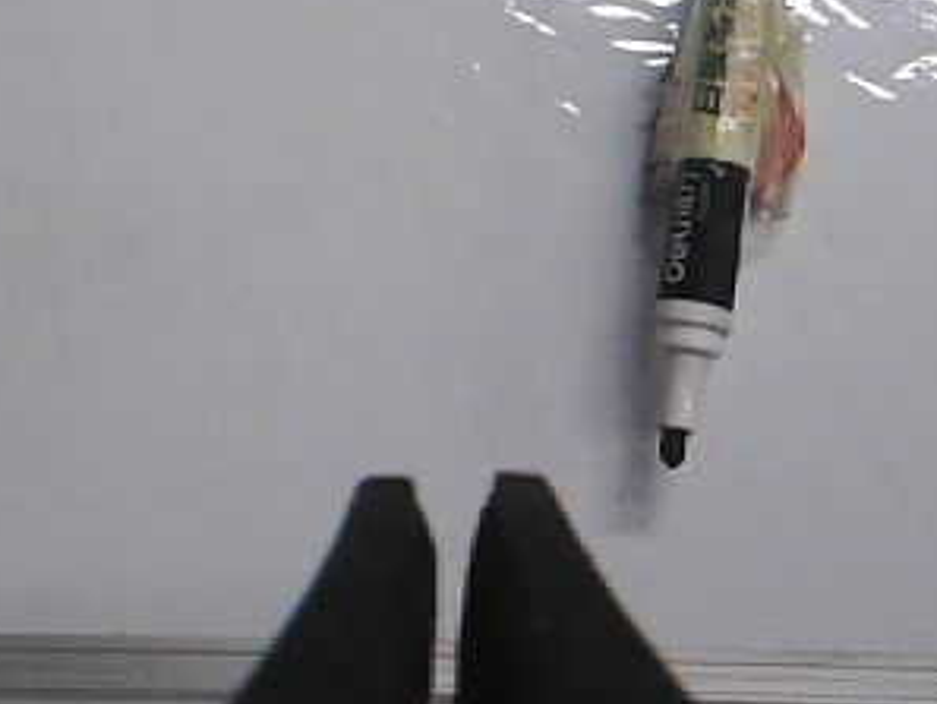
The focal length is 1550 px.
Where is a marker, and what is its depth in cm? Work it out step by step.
Location: (730, 121)
Opposite edges: (657, 131), (802, 131)
Apparent span = 802 - 657 = 145 px
True span: about 3.0 cm
Distance = focal length * true span / apparent span = 1550 * 3.0 / 145 = 32.1 cm
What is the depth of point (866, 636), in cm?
28.9
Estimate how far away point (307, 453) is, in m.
0.30
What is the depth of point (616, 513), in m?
0.29
